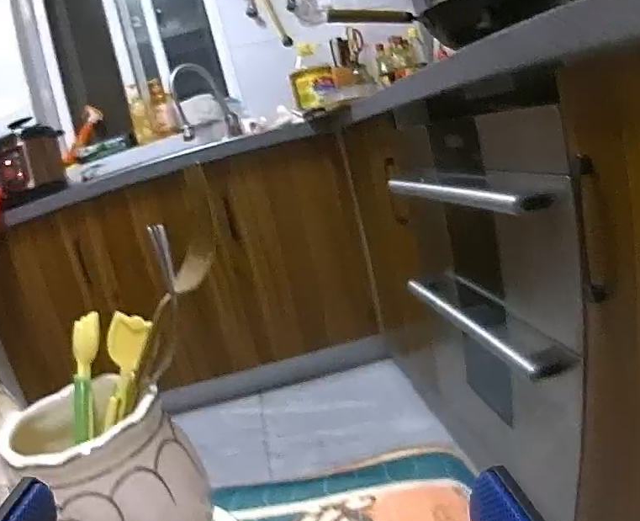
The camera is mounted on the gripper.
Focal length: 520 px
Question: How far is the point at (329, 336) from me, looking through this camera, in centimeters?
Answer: 162.0 centimeters

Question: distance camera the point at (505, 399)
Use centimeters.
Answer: 79.0 centimeters

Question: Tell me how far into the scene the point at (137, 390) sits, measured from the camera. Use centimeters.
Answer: 21.8 centimeters

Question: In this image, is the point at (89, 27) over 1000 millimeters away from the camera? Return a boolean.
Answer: true

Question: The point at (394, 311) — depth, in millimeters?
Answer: 1441 millimeters

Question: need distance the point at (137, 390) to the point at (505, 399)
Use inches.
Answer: 28.0 inches

